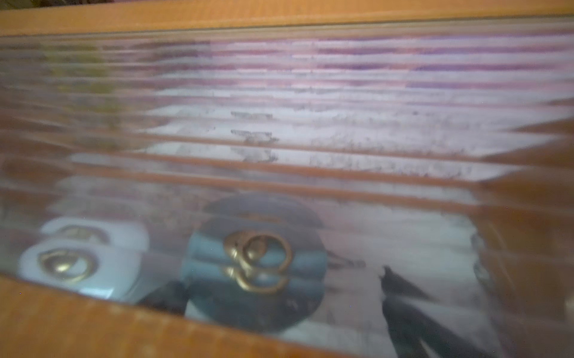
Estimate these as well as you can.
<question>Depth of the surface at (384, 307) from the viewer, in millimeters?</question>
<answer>159 mm</answer>
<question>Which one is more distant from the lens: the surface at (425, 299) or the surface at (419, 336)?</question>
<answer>the surface at (425, 299)</answer>
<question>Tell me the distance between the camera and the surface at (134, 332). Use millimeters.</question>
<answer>65 mm</answer>
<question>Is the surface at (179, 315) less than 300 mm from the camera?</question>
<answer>yep</answer>
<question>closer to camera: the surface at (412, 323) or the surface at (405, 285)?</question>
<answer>the surface at (412, 323)</answer>
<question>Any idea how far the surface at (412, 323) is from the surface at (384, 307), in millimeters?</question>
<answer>102 mm</answer>
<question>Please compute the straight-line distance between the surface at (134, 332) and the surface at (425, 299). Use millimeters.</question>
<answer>192 mm</answer>
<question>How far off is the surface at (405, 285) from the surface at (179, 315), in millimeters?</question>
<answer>187 mm</answer>
